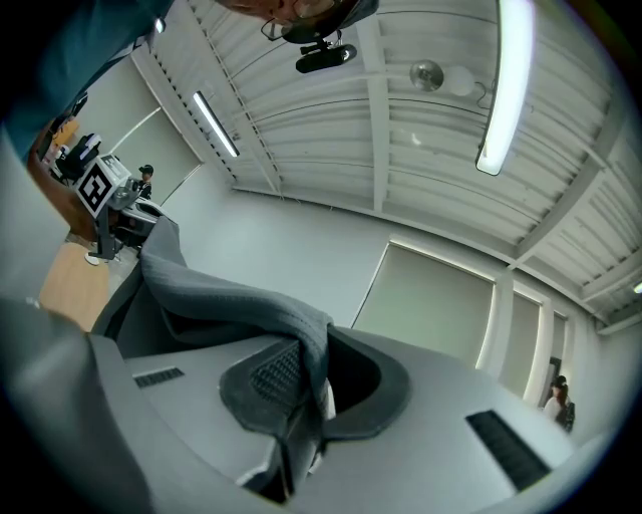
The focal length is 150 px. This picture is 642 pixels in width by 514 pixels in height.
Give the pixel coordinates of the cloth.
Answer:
[217, 302]

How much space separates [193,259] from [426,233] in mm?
4504

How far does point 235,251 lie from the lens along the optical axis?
2.566m

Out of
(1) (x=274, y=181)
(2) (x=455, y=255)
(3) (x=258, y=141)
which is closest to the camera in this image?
(2) (x=455, y=255)

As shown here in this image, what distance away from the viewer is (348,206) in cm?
204.6

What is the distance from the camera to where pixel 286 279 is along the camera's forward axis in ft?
6.574

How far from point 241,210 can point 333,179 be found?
225.7 cm

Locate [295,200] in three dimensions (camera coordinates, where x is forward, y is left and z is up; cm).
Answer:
(269.0, 48.8, 101.5)

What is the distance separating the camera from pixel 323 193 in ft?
7.479

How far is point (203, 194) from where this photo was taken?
3043 millimetres

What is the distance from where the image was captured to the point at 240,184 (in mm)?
3412

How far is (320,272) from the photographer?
6.264 feet

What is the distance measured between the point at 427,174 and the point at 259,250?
250.5cm

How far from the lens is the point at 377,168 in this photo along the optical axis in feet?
4.369

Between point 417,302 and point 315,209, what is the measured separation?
1989 millimetres

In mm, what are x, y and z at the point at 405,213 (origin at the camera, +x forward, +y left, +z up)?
(1694, -1032, 515)

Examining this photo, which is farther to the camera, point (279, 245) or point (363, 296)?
point (279, 245)

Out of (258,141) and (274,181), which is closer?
(258,141)
